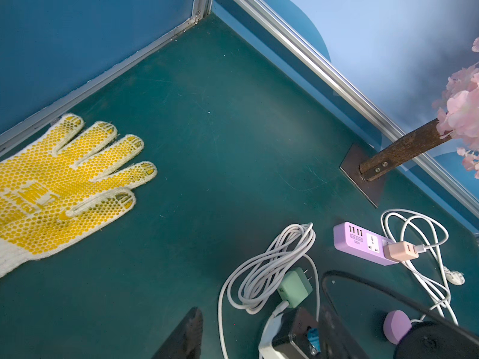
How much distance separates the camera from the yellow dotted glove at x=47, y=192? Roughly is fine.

Approx. 9 inches.

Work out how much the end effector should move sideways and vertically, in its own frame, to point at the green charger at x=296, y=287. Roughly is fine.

Right: 2 inches and down: 6 inches.

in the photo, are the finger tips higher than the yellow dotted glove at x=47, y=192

No.

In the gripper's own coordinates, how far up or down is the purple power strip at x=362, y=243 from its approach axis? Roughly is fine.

Down: 7 inches.

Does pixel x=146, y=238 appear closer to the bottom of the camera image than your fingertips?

No.

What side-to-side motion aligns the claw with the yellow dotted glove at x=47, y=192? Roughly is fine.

Left: 10 inches.

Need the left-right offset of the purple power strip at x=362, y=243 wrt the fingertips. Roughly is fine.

Right: 8 inches.

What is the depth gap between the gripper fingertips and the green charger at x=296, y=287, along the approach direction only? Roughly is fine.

Approx. 6 inches.

